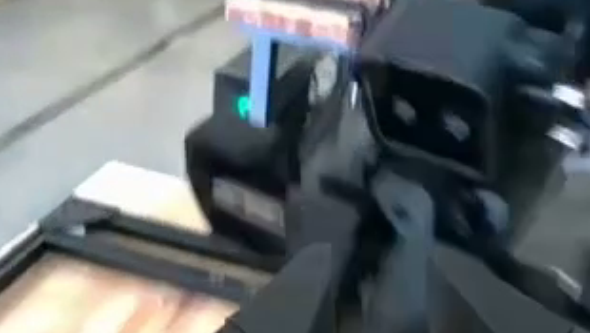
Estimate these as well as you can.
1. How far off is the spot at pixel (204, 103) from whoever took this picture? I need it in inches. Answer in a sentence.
From the lens, the spot at pixel (204, 103) is about 114.1 inches away.
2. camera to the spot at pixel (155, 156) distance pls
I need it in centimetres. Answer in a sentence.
The spot at pixel (155, 156) has a depth from the camera of 245.1 centimetres.
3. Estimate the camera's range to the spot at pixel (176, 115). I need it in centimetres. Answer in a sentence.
The camera is separated from the spot at pixel (176, 115) by 277.7 centimetres.
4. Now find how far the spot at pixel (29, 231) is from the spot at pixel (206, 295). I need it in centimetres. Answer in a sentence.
A string stretched from the spot at pixel (206, 295) to the spot at pixel (29, 231) would measure 19.7 centimetres.
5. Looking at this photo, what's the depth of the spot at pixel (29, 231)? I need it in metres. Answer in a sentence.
Looking through the camera, the spot at pixel (29, 231) is about 0.648 metres away.
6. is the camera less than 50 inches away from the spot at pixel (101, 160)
No
